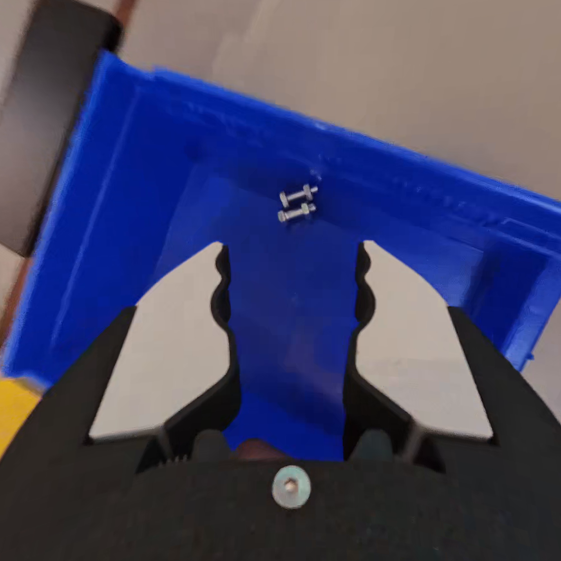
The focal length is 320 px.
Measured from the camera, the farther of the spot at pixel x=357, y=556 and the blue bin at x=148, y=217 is the blue bin at x=148, y=217.
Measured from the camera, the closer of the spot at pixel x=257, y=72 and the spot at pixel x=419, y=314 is the spot at pixel x=419, y=314.
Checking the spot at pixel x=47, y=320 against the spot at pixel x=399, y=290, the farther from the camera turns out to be the spot at pixel x=47, y=320.
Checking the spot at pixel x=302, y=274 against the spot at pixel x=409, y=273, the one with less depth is the spot at pixel x=409, y=273.
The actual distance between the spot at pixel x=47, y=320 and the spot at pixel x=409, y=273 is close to 232 mm.
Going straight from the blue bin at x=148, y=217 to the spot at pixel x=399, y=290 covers 225 mm.
